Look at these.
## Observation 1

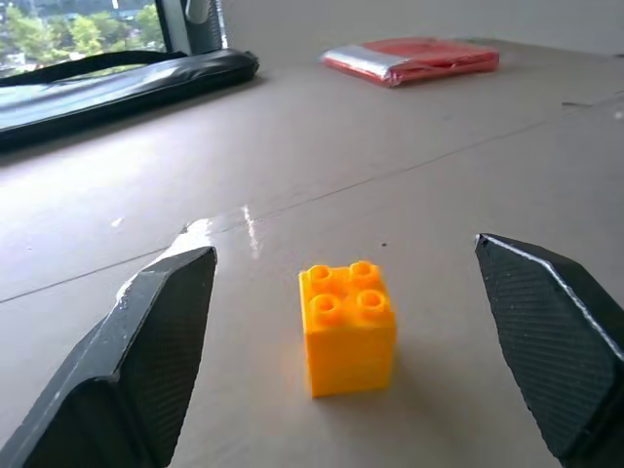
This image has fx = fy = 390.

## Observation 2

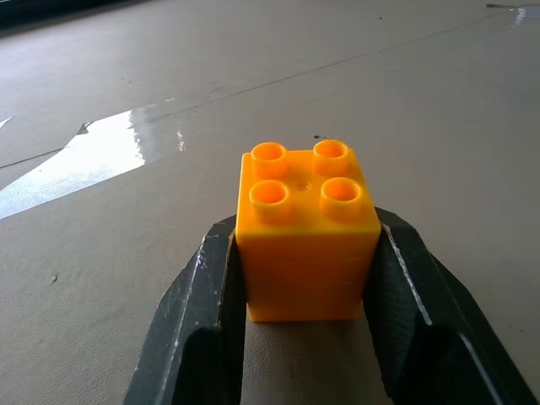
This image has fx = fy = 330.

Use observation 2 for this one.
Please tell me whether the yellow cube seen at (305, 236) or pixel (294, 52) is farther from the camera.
pixel (294, 52)

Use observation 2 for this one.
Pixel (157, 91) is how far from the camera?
around 8.2in

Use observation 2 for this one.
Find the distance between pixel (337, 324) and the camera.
around 3.4in

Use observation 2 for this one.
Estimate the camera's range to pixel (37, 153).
around 6.4in

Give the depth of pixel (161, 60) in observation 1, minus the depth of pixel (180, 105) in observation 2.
12.0in

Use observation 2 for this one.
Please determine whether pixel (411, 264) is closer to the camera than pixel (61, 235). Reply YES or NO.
YES

